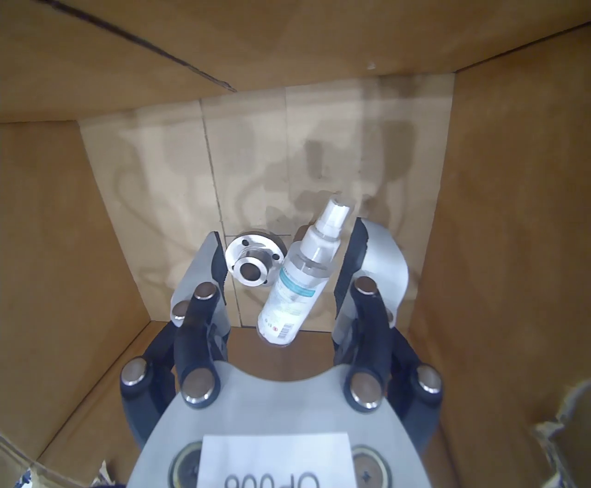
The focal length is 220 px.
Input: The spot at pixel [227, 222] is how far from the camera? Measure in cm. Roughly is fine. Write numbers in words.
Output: twenty-one centimetres
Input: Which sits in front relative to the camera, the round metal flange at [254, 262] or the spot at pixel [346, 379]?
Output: the spot at pixel [346, 379]
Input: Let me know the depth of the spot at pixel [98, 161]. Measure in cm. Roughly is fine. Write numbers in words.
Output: twenty centimetres
